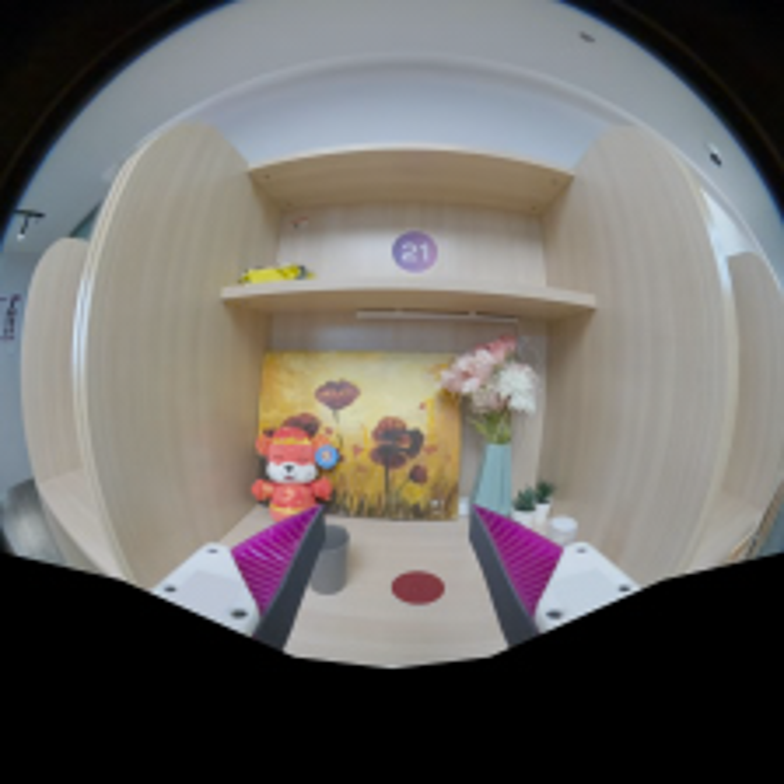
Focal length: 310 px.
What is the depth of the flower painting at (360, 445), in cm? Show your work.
Actual size ≈ 38.8 cm
Edges: (360, 355), (360, 516)
Size in pixels = 516 − 355 = 161 px
Depth = focal length × actual size / size in pixels = 310 × 38.8 / 161 = 74.7 cm
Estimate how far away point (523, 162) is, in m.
0.466
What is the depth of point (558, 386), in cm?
66.9
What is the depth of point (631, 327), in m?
0.373
